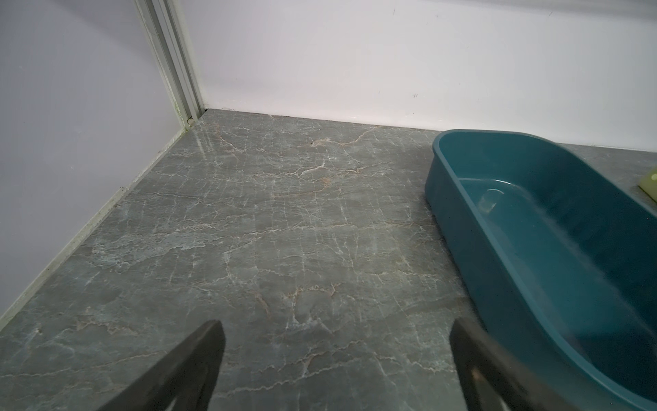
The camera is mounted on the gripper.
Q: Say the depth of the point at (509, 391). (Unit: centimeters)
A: 6.5
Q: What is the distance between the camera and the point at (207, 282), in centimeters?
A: 19.9
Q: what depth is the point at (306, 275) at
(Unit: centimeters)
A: 20.9
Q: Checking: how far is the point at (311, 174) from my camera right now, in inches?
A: 12.0
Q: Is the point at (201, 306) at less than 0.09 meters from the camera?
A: No
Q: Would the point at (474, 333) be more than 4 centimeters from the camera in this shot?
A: Yes
